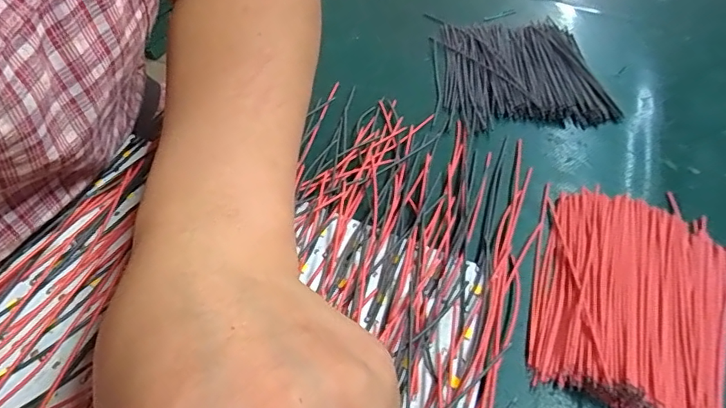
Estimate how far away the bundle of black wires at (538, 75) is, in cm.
38.7
